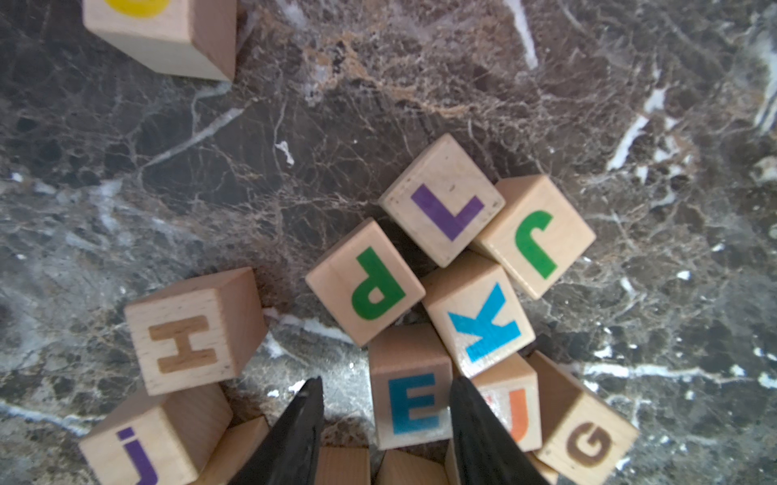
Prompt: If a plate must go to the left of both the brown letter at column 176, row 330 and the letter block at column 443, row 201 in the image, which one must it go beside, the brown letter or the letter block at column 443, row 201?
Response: the brown letter

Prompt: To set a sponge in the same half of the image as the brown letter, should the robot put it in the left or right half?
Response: left

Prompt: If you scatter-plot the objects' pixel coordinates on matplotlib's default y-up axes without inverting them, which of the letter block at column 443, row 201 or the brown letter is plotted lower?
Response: the letter block

